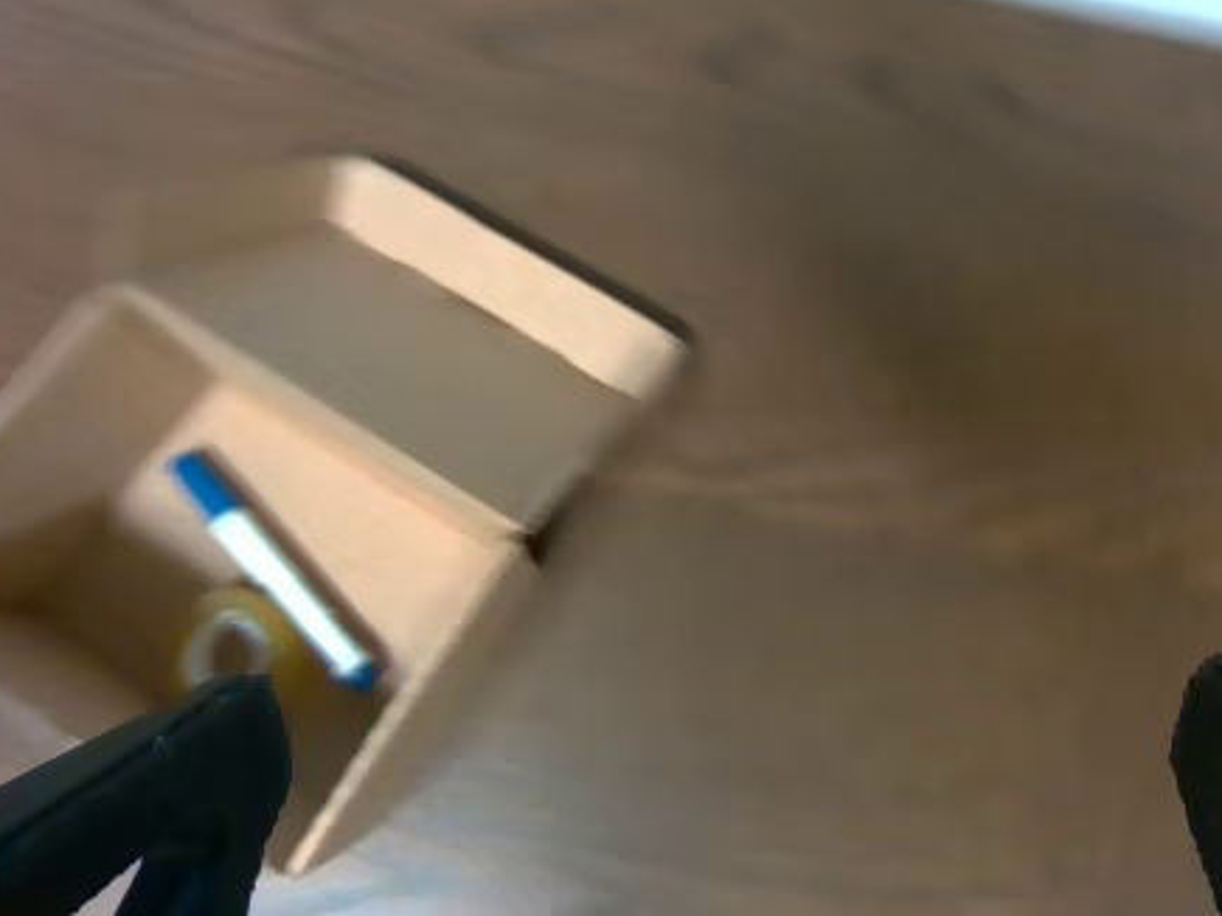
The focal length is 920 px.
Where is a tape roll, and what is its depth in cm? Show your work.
Pixel: (240, 639)
Opposite edges: (185, 635), (306, 649)
Size in the image = sqrt((306 - 185)^2 + (649 - 635)^2) = 122 px
True size ≈ 5.4 cm
Depth = focal length * true size / size in the image = 920 * 5.4 / 122 = 40.7 cm
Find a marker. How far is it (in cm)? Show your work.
Pixel: (234, 526)
Opposite edges: (178, 458), (369, 690)
Size in the image = sqrt((369 - 178)^2 + (690 - 458)^2) = 301 px
True size ≈ 14.2 cm
Depth = focal length * true size / size in the image = 920 * 14.2 / 301 = 43.4 cm
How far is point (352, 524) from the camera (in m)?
0.43
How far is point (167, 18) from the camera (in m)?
0.49
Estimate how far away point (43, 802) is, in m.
0.07
